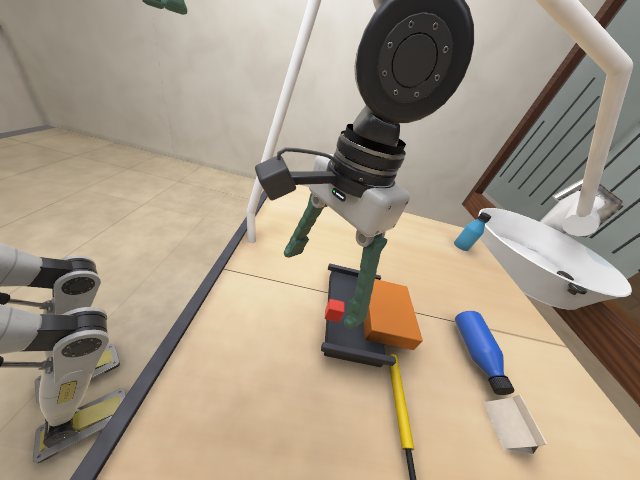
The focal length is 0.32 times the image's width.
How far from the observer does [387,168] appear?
0.19 metres

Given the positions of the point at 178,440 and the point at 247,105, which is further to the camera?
the point at 247,105

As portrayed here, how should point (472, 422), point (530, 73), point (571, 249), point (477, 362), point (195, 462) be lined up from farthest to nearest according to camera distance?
1. point (530, 73)
2. point (571, 249)
3. point (477, 362)
4. point (472, 422)
5. point (195, 462)

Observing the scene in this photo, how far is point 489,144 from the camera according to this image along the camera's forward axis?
2091 mm

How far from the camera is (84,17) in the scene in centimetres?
179.6

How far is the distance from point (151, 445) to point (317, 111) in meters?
2.29

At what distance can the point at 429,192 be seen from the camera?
2.42 m

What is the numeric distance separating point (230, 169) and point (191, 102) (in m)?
0.66

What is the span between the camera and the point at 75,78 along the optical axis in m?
2.06

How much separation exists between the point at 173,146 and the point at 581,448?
10.104 ft

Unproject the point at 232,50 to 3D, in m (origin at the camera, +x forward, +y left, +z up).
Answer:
(1.841, 0.714, 1.547)

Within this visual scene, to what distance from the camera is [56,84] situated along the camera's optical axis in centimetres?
210.2

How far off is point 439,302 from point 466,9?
20.87 inches

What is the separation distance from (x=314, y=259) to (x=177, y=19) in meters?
2.40

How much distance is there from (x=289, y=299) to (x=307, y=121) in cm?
206.9

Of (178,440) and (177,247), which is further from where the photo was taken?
(177,247)

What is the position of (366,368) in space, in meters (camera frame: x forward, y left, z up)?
(0.371, -0.077, -0.211)

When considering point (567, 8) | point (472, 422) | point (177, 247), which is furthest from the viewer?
point (177, 247)

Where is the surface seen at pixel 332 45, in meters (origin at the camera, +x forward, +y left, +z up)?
(1.769, -0.098, 1.526)

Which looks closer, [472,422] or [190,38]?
[472,422]

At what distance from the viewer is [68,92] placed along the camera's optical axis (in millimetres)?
2134

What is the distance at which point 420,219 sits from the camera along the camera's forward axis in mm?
860

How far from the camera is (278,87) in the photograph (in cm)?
196.6
